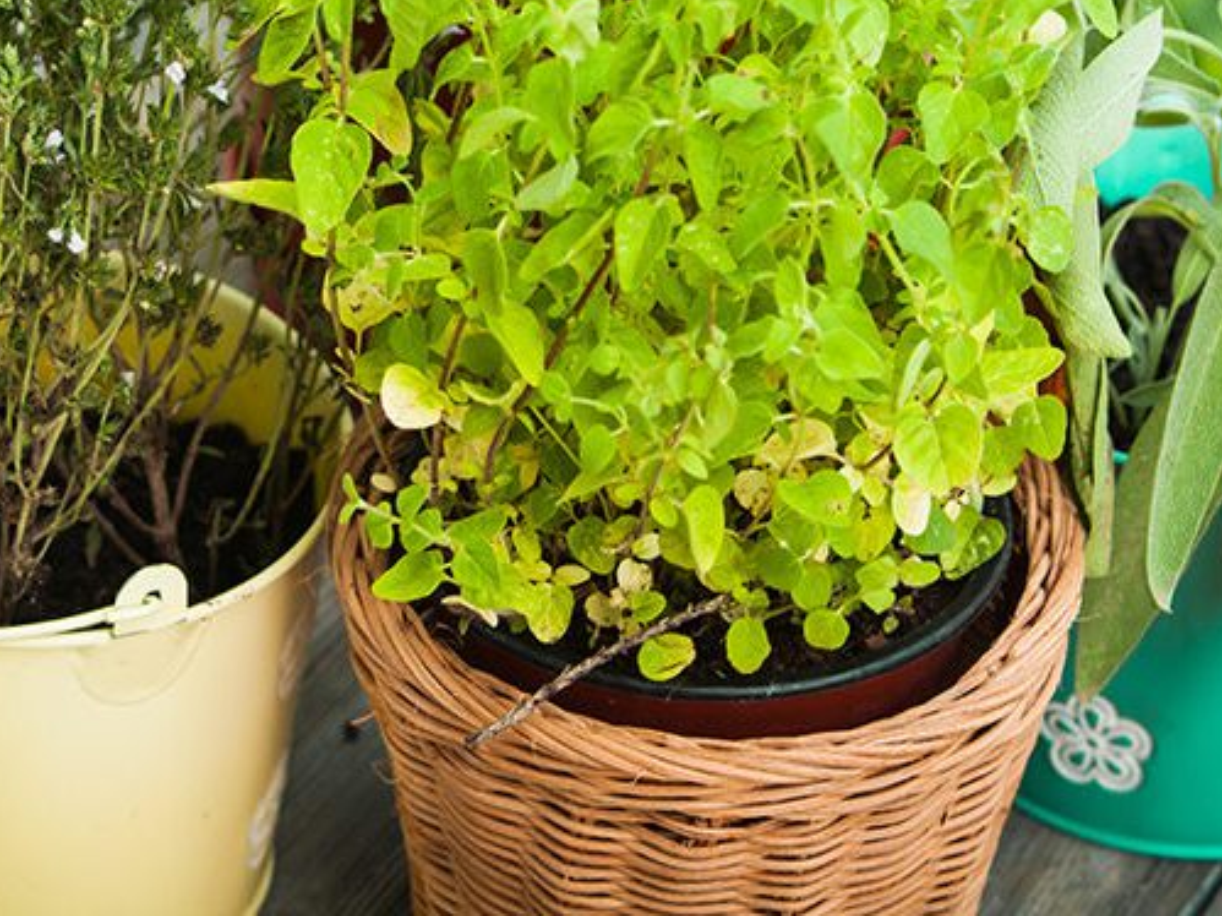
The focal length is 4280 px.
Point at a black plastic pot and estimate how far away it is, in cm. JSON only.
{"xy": [777, 696], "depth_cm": 86.3}
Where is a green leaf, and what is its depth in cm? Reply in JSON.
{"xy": [1213, 378], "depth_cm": 89.0}
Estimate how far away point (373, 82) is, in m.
0.853
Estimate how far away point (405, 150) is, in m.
0.852
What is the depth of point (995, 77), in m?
0.830
